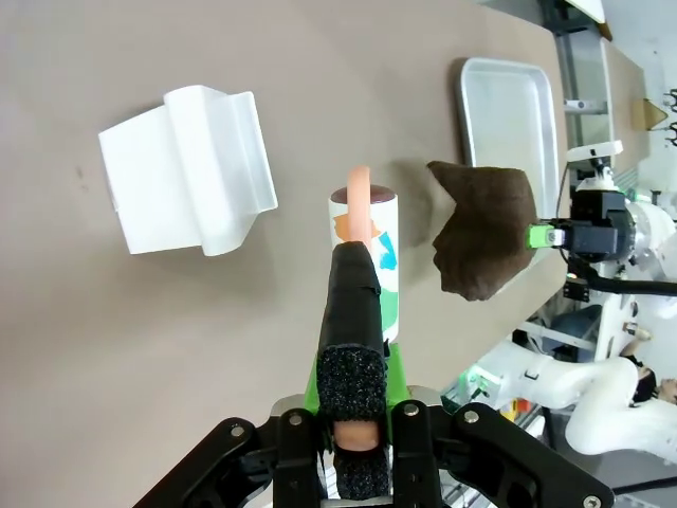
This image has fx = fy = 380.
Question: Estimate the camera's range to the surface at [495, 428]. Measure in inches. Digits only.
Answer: 3.9

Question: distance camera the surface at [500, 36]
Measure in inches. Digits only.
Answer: 20.7

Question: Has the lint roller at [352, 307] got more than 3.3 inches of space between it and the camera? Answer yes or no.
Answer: Yes.

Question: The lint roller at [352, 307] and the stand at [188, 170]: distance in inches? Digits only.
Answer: 5.9

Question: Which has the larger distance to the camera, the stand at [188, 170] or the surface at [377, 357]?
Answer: stand at [188, 170]

